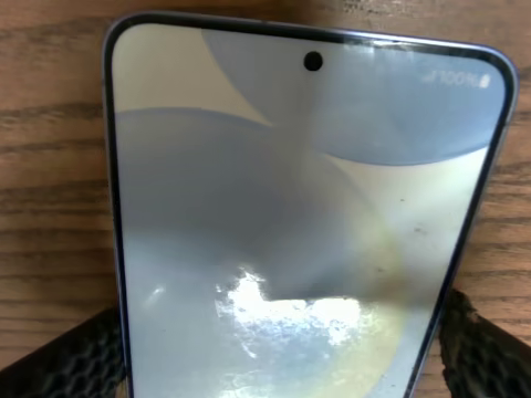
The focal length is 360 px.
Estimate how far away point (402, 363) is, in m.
0.09
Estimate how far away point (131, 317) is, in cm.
8.4
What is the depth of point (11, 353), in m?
0.10
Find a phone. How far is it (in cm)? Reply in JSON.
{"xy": [305, 137], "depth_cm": 6.7}
